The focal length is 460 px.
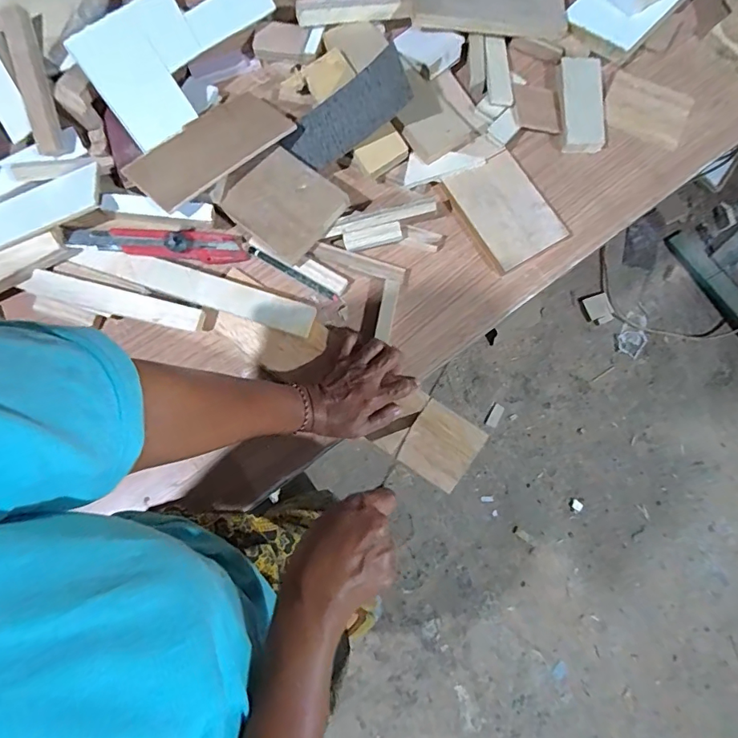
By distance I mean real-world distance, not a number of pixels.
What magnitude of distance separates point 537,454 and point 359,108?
1006 millimetres

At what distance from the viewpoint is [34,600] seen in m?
0.16

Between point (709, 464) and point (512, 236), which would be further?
point (709, 464)

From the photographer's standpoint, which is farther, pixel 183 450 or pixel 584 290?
pixel 584 290

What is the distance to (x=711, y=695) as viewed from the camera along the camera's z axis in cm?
113.1

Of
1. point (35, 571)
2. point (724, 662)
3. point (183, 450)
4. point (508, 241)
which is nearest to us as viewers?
point (35, 571)

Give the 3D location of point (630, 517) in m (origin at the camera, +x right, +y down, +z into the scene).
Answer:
(0.685, 0.387, 1.205)

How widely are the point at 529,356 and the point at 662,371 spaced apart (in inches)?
14.71

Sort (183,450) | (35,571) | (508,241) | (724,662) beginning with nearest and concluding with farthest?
(35,571), (183,450), (508,241), (724,662)

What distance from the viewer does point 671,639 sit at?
1161 mm

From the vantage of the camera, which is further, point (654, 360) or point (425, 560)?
point (654, 360)

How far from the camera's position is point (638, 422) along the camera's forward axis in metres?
1.26

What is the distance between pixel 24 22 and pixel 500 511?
4.149ft

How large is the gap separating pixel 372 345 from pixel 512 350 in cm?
89.1

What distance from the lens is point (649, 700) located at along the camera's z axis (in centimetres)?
112.8

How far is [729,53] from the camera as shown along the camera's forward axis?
0.56 meters

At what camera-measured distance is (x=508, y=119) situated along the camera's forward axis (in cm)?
53.8

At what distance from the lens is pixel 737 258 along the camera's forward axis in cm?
132.1

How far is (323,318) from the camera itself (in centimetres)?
51.1

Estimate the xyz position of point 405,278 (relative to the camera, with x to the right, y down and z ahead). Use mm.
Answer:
(41, -102, 522)

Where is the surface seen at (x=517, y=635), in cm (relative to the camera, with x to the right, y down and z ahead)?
(36.2, 65.3, 112.7)

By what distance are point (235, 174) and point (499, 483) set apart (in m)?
1.01

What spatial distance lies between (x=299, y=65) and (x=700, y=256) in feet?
4.26
